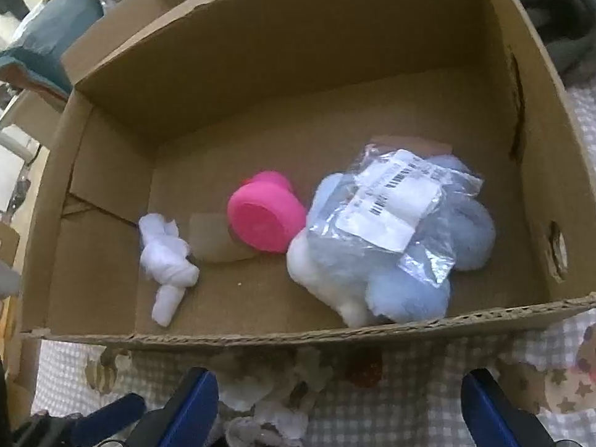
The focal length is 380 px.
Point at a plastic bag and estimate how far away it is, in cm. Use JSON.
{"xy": [384, 212], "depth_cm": 15.7}
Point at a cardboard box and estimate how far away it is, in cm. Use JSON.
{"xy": [333, 45], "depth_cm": 20.8}
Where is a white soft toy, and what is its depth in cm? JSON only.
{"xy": [165, 262], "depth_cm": 22.9}
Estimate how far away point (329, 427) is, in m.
0.183
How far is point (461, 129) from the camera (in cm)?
21.2
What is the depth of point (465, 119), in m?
0.212
